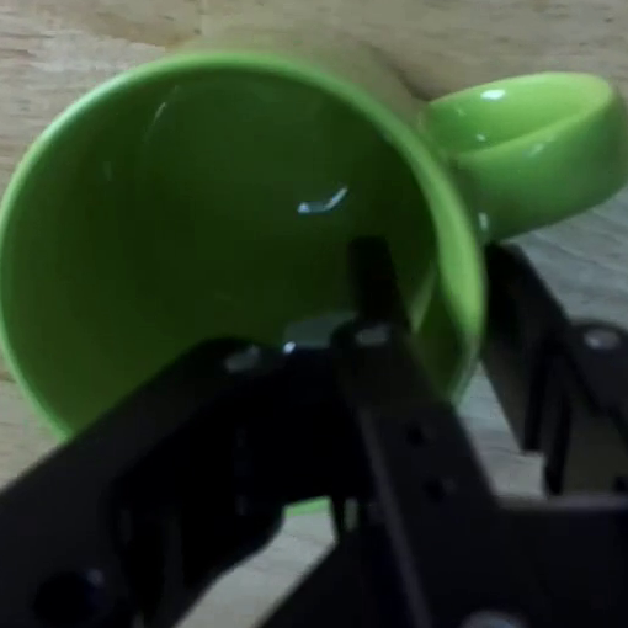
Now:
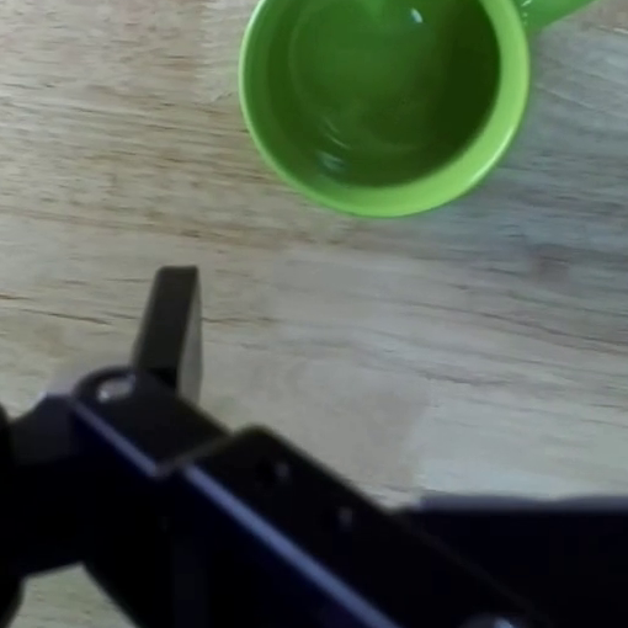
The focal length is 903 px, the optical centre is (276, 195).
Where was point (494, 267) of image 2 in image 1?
hidden
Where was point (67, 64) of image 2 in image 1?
out of view
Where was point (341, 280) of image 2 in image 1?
hidden
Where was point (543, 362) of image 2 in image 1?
hidden
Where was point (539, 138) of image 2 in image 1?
hidden
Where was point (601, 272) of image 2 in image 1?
hidden
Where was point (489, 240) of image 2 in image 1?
hidden
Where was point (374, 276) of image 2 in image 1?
hidden
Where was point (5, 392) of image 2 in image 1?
out of view
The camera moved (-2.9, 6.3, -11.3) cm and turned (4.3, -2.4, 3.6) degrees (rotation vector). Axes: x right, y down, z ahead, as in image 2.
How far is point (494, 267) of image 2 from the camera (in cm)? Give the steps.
Same point in image 1: hidden, so can't triangulate
Depth ~ 37.1 cm
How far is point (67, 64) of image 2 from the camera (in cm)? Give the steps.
Same point in image 1: out of view, so can't triangulate
Depth ~ 37.4 cm
